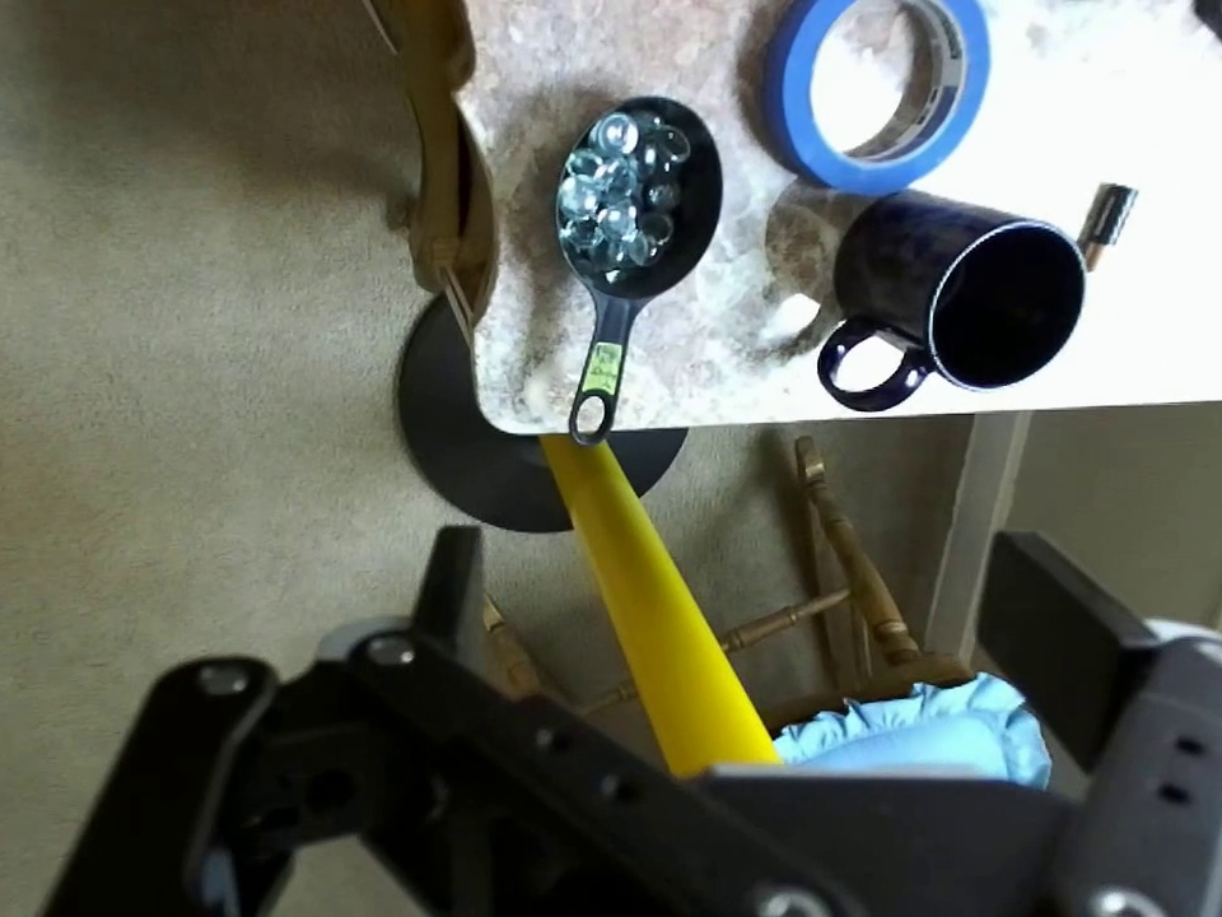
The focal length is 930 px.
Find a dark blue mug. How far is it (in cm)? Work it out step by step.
Position in the image: (898, 254)
Edge pixels: (834, 292), (1072, 332)
Size in pixels = √((1072 − 834)² + (332 − 292)²) = 241 px
True size ≈ 11.7 cm
Depth = focal length × true size / size in pixels = 930 × 11.7 / 241 = 45.1 cm
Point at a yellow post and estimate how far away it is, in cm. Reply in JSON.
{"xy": [657, 600], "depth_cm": 67.8}
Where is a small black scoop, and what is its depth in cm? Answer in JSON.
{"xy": [611, 335], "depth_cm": 46.1}
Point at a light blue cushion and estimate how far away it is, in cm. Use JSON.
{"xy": [918, 732], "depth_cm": 81.6}
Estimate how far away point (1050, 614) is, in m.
0.14
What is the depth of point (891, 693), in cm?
84.9
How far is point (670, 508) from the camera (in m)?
1.20
